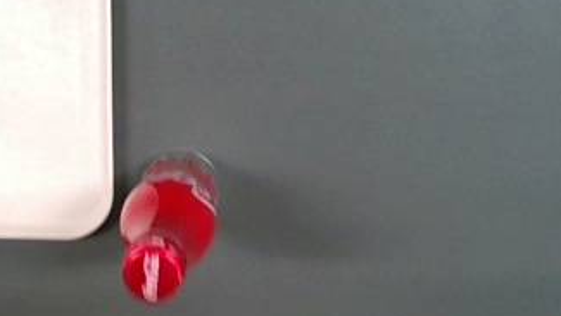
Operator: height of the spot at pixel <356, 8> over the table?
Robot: It's 0.0 inches up.
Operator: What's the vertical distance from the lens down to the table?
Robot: The camera is at 17.8 inches.
